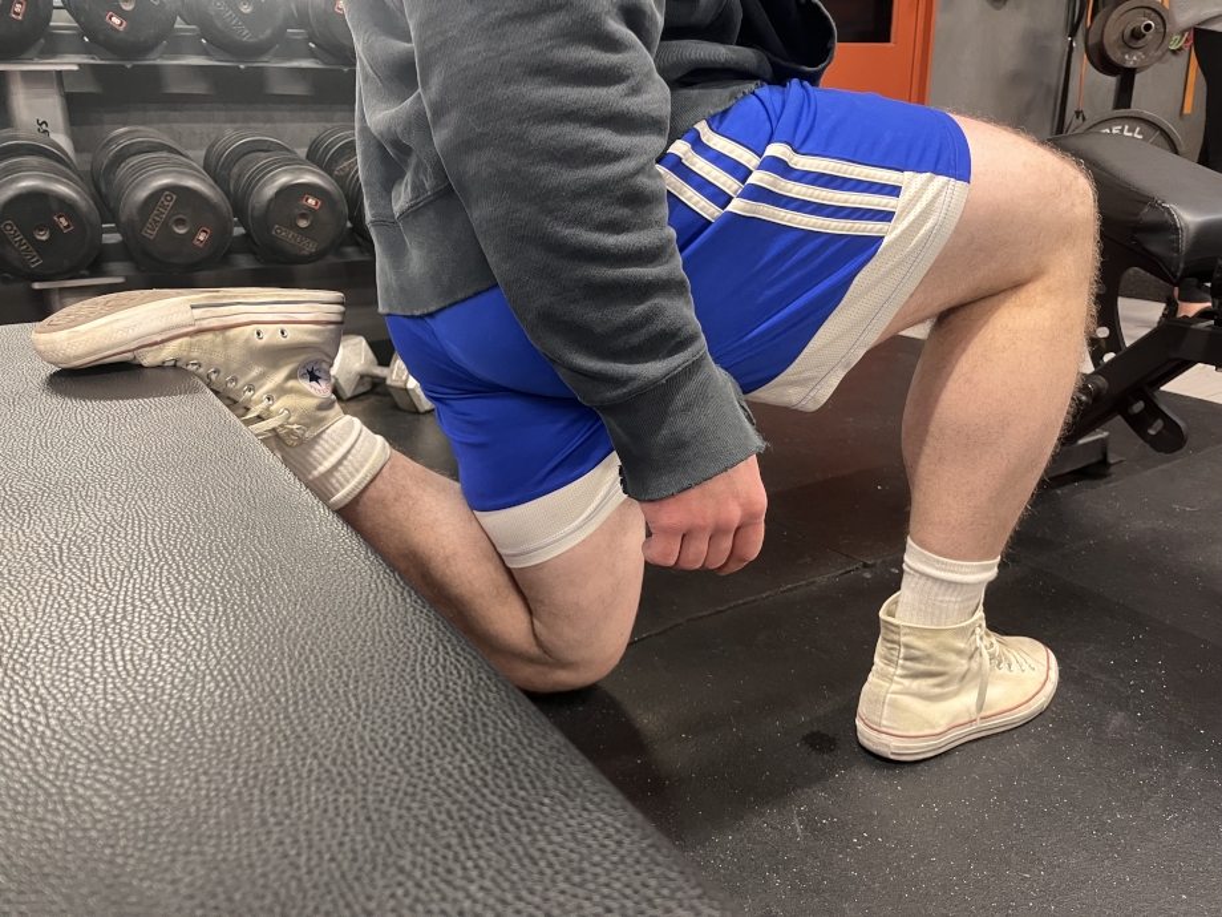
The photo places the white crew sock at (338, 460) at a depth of 122cm.
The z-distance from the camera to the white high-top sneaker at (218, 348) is 113cm.
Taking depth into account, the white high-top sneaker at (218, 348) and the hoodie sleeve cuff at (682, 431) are 49cm apart.
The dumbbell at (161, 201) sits 208cm from the camera.
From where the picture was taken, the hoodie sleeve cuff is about 87cm away.
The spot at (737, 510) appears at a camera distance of 91cm.
